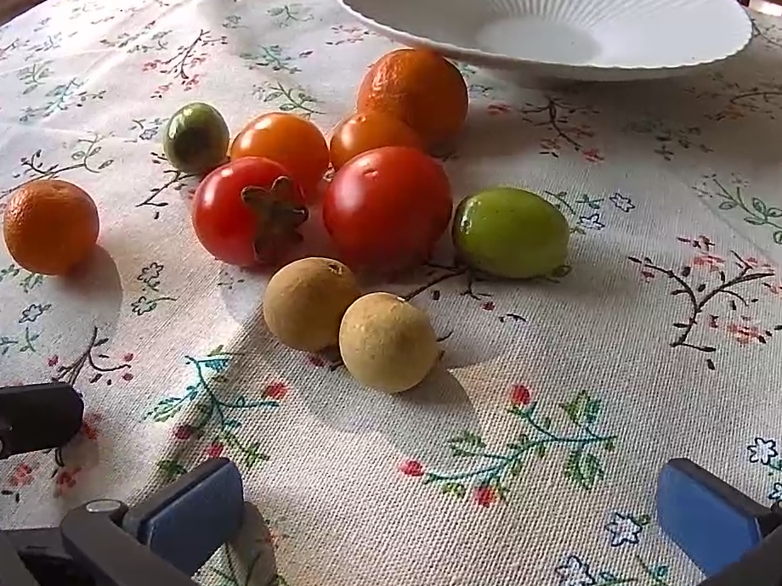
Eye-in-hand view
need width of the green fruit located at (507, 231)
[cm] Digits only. 3.4
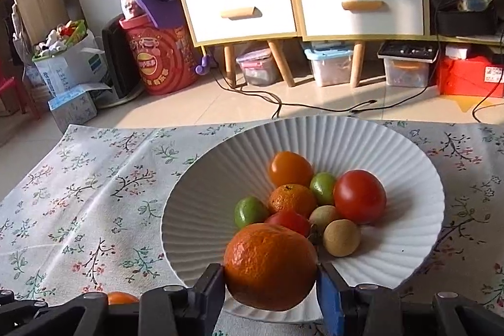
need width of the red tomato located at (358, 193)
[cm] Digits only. 3.6
